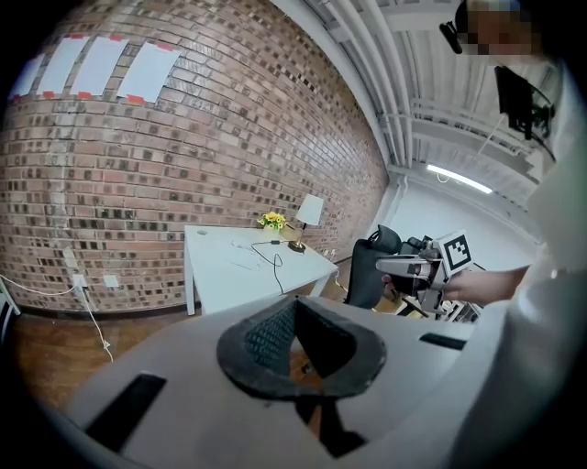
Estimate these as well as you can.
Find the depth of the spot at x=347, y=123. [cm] 123.2 centimeters.
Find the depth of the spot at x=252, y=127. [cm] Estimated at 70.2 centimeters.
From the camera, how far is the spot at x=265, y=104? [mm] 672 millimeters, roughly.
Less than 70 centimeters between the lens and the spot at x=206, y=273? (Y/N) Y
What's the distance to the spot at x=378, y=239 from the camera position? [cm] About 77.9 centimeters.
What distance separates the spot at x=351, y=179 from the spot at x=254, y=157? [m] The distance is about 1.481 meters.
